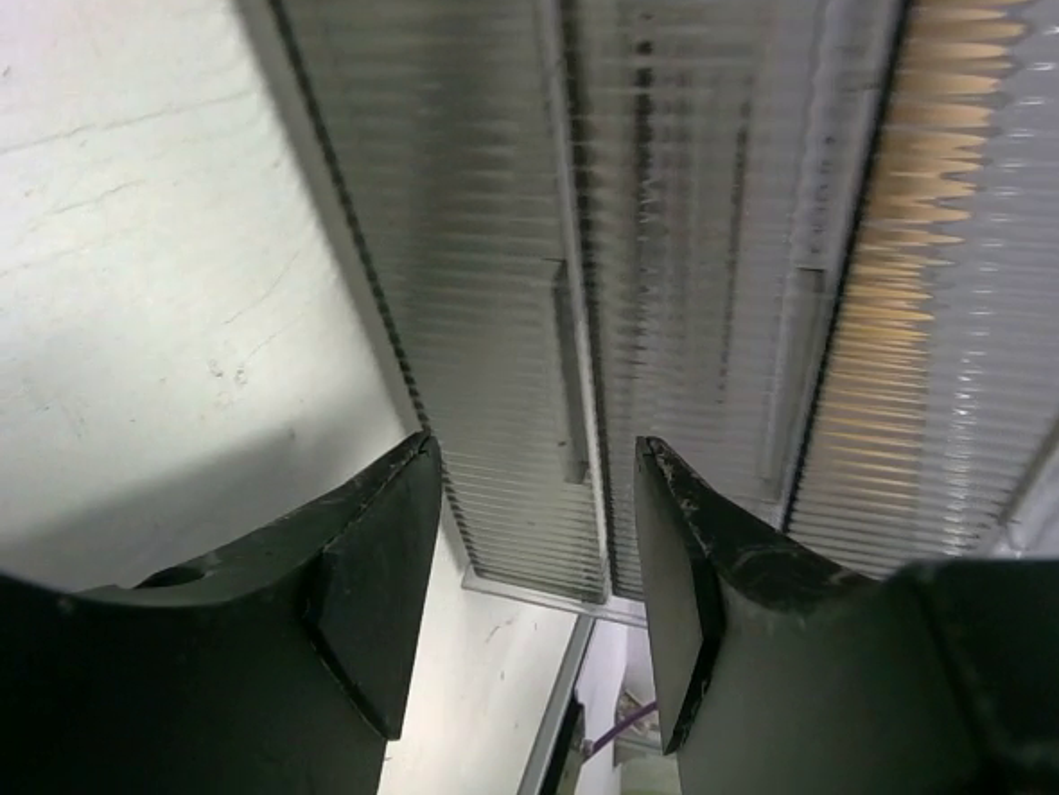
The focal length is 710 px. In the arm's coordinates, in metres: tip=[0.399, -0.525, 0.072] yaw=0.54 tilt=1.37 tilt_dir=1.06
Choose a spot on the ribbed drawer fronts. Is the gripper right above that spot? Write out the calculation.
Ribbed drawer fronts: at (467, 203)
Spot straight below the gripper: (322, 425)
Offset right in the image ~ 0.008 m
Offset up in the image ~ 0.050 m
Image right, in the arm's axes = (cos(yaw), sin(yaw)) = (cos(0.54), sin(0.54)) = (0.858, 0.514)
Image up, in the arm's axes = (-sin(yaw), cos(yaw)) = (-0.514, 0.858)
Move = offset right * image right + offset up * image up = 0.008 * (0.858, 0.514) + 0.050 * (-0.514, 0.858) = (-0.019, 0.047) m
New position = tip + move = (0.399, -0.525) + (-0.019, 0.047) = (0.380, -0.478) m
Distance to move = sqrt((-0.019)**2 + 0.047**2) = 0.051 m
Lined up (within 0.02 m)? 0.051 >= 0.02, so no
